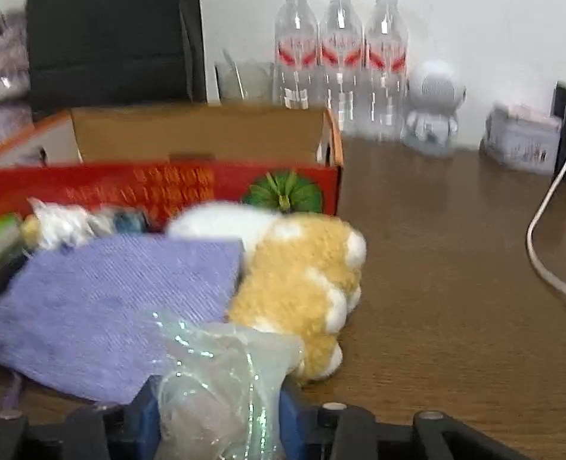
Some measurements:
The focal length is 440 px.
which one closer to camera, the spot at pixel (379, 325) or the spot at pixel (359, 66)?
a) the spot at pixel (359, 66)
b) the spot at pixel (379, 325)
b) the spot at pixel (379, 325)
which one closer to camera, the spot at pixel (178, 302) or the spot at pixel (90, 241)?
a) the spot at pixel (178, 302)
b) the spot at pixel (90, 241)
a) the spot at pixel (178, 302)
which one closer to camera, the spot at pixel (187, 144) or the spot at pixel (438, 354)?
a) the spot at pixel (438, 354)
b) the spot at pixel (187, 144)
a) the spot at pixel (438, 354)
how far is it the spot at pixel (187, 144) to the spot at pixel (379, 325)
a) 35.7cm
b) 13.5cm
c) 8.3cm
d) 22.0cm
a) 35.7cm
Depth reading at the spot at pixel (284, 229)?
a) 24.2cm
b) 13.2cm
a) 24.2cm
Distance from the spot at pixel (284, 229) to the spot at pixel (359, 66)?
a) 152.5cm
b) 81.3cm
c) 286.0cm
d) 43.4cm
d) 43.4cm
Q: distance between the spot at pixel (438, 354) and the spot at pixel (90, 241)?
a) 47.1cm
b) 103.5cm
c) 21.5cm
c) 21.5cm
